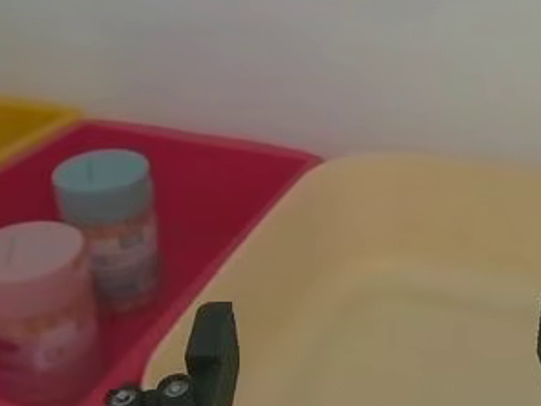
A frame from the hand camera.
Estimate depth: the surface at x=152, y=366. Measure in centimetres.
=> About 26.5 cm from the camera.
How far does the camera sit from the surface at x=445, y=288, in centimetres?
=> That's 41.8 cm.
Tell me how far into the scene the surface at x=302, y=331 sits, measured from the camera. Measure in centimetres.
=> That's 39.1 cm.
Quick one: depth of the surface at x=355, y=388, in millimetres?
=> That's 359 mm.
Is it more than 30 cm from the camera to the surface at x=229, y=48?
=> Yes
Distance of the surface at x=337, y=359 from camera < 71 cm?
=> Yes
